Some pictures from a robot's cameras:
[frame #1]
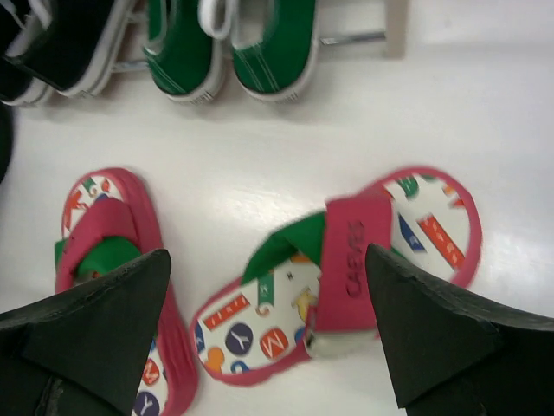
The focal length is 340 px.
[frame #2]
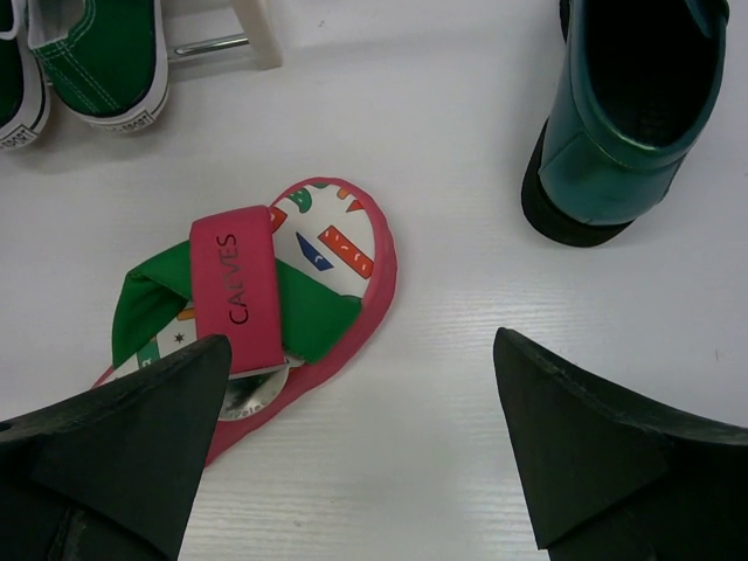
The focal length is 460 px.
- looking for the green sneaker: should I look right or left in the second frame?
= left
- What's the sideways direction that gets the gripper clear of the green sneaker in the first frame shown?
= right
